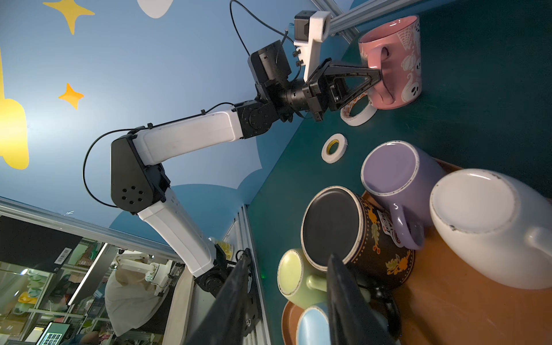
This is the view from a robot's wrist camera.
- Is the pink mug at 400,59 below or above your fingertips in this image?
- In the image, the pink mug at 400,59 is above the fingertips.
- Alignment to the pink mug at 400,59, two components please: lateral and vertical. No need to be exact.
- You'd go 186 mm to the right and 85 mm up.
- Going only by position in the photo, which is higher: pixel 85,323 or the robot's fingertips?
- In the photo, the robot's fingertips appear higher than pixel 85,323.
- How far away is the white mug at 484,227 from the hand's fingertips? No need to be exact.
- My estimate: 162 mm.
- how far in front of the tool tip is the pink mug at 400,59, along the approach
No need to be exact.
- 266 mm or so.
